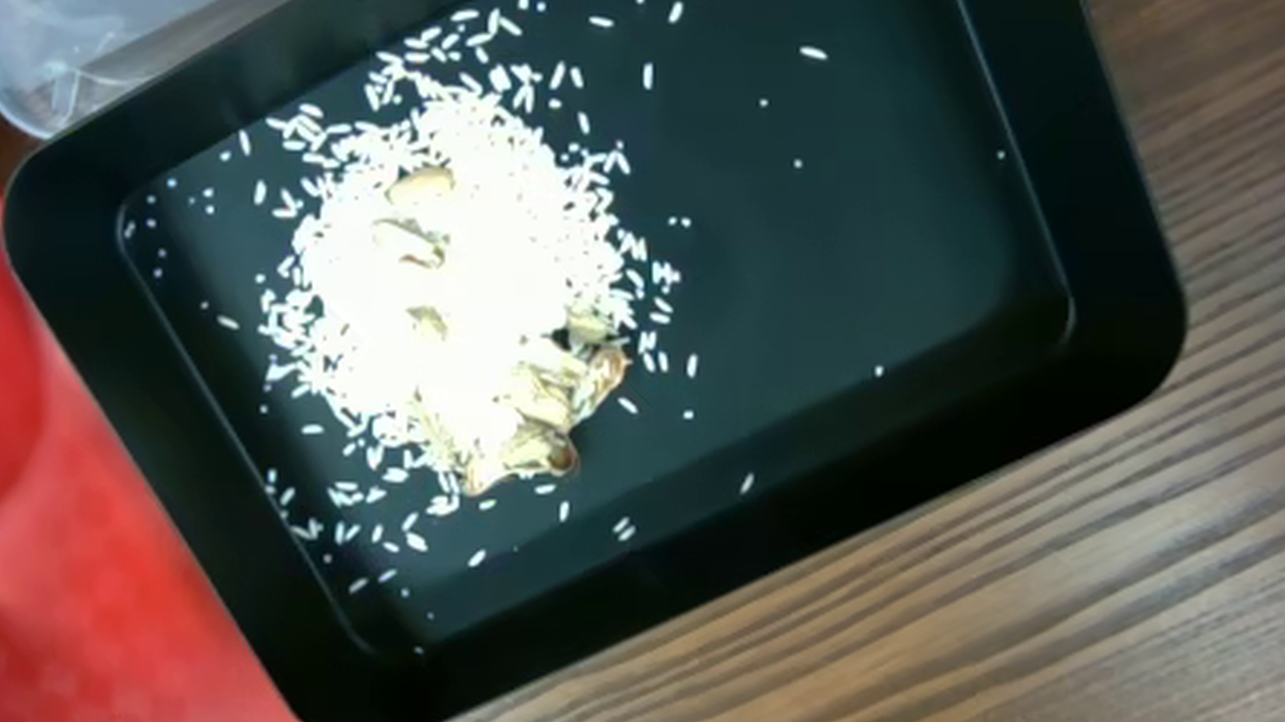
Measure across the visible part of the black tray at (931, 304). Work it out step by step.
Actual size: about 27.1 cm
Edge pixels: (136, 459), (1088, 26)
Apparent size = sqrt((1088 - 136)^2 + (459 - 26)^2) = 1046 px
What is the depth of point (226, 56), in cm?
23.3
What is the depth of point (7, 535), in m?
0.297
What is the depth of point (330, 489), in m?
0.292
